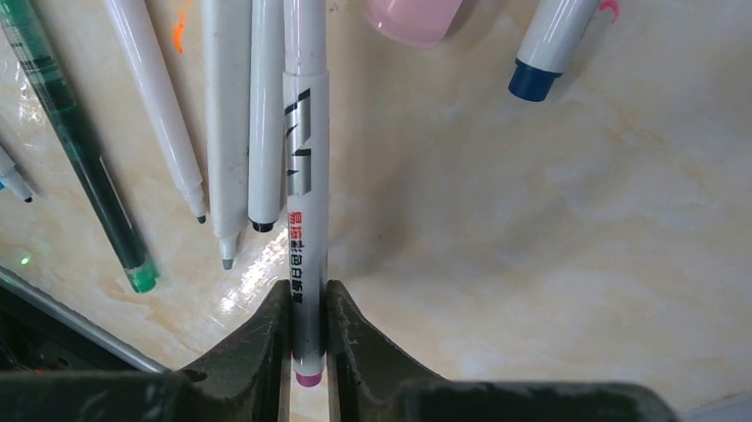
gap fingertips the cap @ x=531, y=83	8.9 cm
